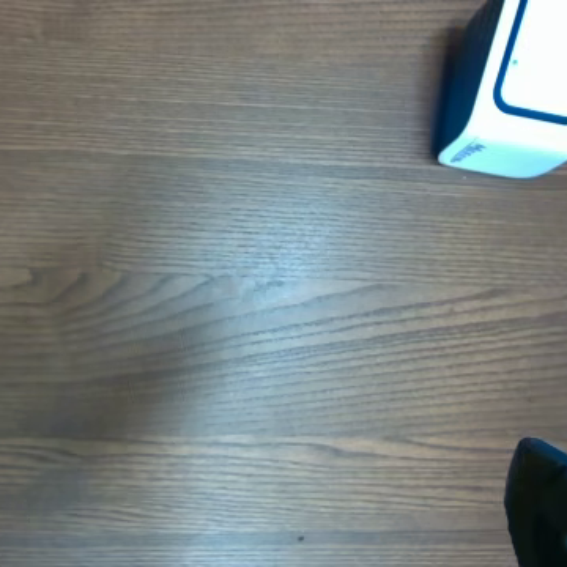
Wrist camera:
teleop check: sideways distance from claw to the white barcode scanner? In cm, please. Reply in plain English.
To line the gripper up with the white barcode scanner, it needs to move 20.6 centimetres to the right.

Distance from the jaw tips to the white barcode scanner along the approach axis? In cm, please. Reply in plain English.
The approach depth from the fingertips to the white barcode scanner is about 30.4 centimetres.

